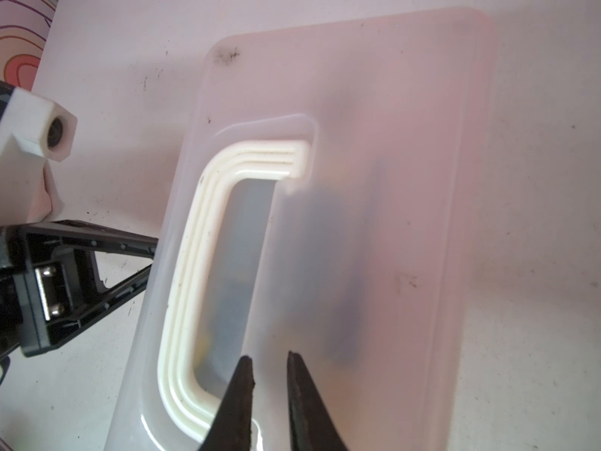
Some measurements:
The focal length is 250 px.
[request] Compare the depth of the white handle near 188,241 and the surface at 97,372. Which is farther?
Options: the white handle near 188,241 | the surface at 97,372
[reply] the surface at 97,372
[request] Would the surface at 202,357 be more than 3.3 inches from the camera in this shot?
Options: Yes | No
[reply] Yes
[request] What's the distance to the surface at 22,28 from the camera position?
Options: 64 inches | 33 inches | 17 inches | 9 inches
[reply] 17 inches
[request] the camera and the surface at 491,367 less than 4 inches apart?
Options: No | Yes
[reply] No
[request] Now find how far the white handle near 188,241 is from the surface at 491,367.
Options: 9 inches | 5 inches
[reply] 9 inches
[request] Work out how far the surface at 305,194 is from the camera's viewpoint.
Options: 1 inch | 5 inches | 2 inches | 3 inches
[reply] 5 inches
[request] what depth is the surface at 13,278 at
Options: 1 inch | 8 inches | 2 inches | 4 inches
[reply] 4 inches
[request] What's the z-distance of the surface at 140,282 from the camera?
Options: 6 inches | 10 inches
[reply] 6 inches
